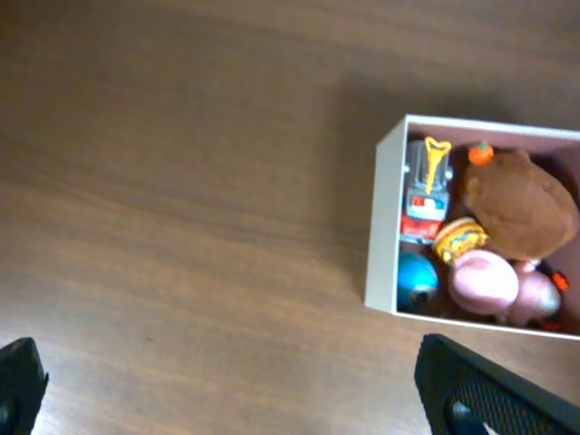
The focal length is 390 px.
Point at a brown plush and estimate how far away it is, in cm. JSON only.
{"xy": [518, 201], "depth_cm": 37.4}
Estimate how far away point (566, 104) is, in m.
0.466
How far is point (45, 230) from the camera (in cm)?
47.0
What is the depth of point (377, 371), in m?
0.431
